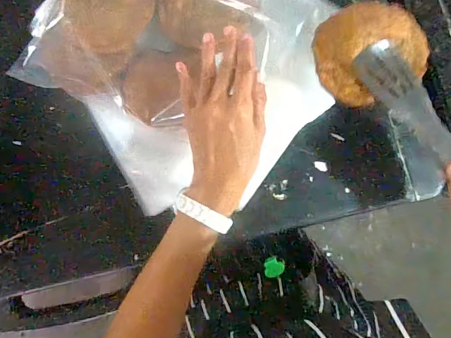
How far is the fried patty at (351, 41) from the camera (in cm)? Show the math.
Edges: (312, 53), (429, 53)
Actual size ≈ 10.7 cm
Apparent size = 429 - 312 = 117 px
Focal length ≈ 360 px
Depth = focal length · actual size / apparent size = 360 · 10.7 / 117 = 32.9 cm
